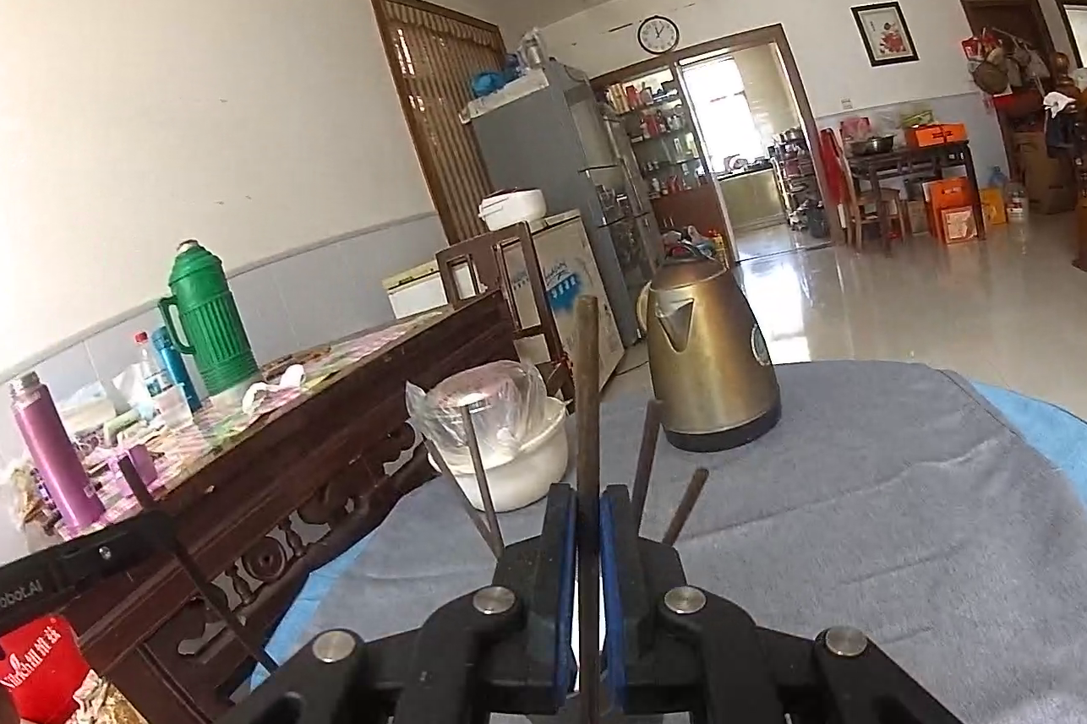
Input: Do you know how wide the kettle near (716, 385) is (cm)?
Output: 13.9 cm or so.
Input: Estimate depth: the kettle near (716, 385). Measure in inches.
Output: The depth is 22.5 in.
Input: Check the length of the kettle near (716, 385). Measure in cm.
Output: Best guess, 22.8 cm.
